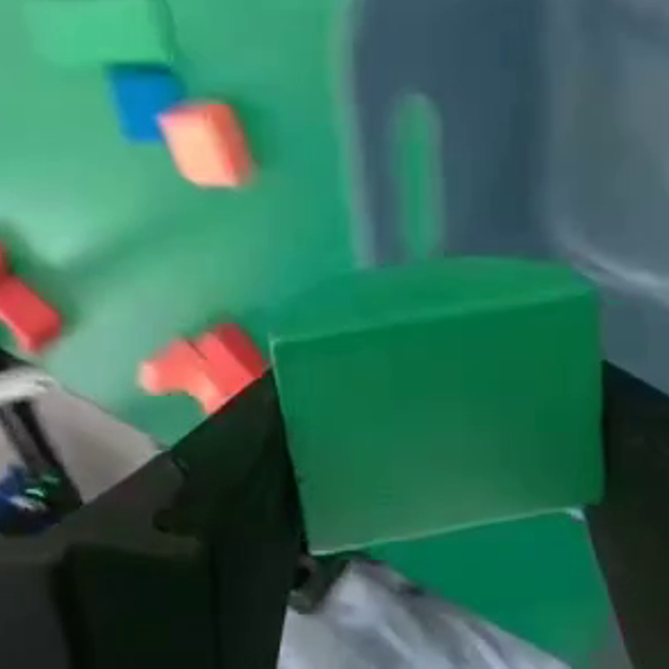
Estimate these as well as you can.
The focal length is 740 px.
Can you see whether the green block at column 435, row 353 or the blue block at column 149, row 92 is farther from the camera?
blue block
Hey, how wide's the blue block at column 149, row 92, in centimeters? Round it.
3
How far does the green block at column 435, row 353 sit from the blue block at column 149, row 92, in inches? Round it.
10
